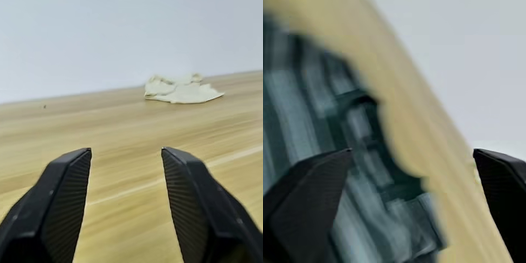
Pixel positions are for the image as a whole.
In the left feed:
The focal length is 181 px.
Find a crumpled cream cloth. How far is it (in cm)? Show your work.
Location: (180, 88)
Edge pixels: (145, 88), (214, 88)
Apparent size = 214 - 145 = 69 px
True size ≈ 22.8 cm
Depth = focal length · true size / apparent size = 181 · 22.8 / 69 = 59.8 cm
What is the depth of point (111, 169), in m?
0.254
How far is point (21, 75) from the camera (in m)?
0.513
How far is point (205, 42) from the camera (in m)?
0.634
